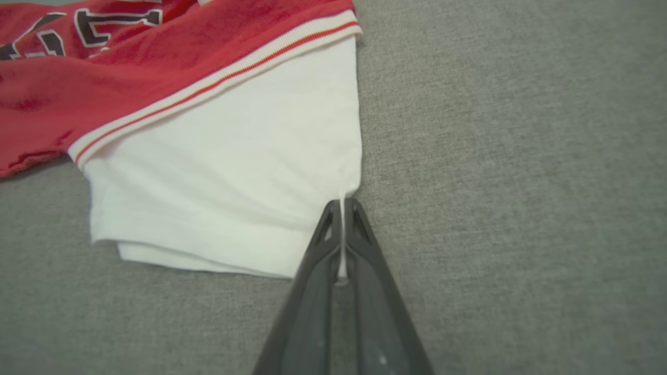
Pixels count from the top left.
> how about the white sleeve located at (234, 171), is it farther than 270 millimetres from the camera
nope
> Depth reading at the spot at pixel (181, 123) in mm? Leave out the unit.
130
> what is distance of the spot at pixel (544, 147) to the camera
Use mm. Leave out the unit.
90
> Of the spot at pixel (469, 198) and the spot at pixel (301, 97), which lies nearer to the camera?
spot at pixel (469, 198)
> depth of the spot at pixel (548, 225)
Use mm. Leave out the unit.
79
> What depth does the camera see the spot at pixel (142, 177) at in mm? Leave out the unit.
116
